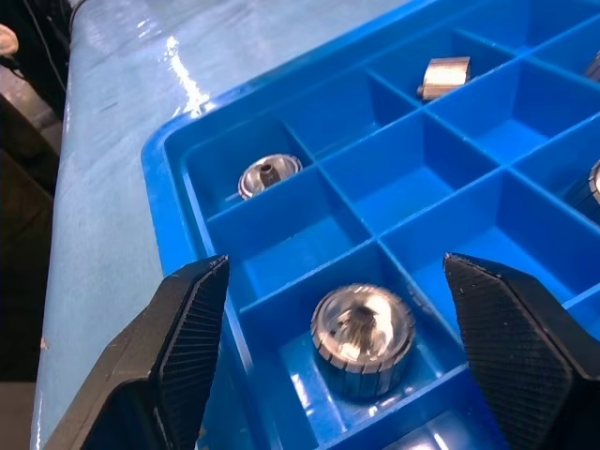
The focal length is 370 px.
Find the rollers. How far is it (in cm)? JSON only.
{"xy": [363, 336], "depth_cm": 12.3}
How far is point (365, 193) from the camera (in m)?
0.19
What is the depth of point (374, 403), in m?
0.13
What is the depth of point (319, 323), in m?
0.13
